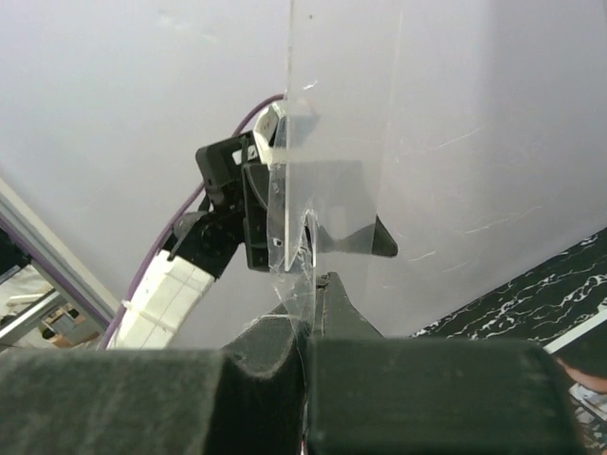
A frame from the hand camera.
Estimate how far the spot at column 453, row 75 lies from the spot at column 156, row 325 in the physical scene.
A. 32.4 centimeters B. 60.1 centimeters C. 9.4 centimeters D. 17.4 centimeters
B
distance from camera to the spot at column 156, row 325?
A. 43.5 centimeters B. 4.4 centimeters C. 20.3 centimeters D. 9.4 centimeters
A
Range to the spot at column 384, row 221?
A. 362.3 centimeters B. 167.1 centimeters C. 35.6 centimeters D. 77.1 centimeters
D
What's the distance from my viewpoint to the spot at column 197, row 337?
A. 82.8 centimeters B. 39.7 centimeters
A
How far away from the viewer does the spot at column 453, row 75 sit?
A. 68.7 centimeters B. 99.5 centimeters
A
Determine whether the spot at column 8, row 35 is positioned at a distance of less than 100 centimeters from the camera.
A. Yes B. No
A
